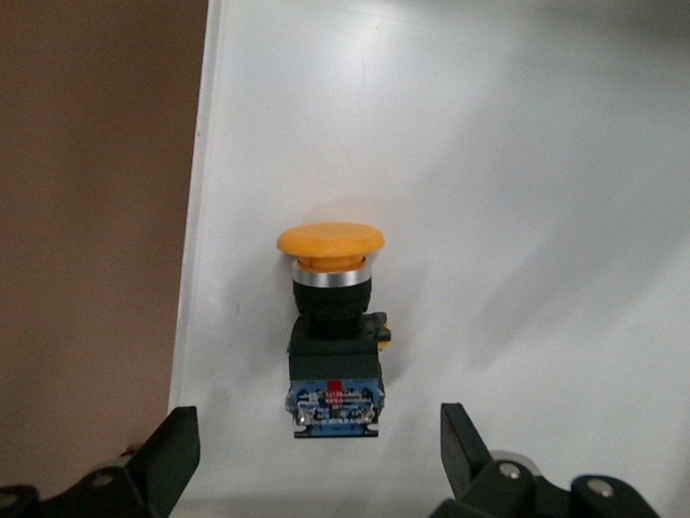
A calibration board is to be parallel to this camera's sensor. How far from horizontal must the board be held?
12 degrees
